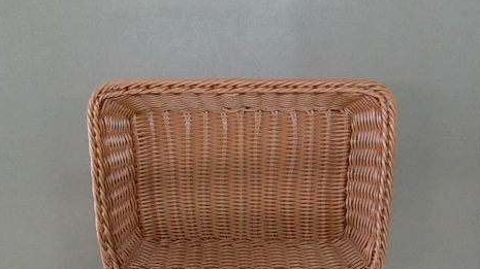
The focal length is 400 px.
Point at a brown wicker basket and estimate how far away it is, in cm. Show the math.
Location: (241, 88)
Endpoints: (92, 182), (392, 182)
Span in pixels = 392 - 92 = 300 px
Actual span ≈ 34.0 cm
Distance = focal length * actual span / span in pixels = 400 * 34.0 / 300 = 45.3 cm
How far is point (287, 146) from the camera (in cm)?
50.3
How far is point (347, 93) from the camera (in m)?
0.44
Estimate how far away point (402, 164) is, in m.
0.51
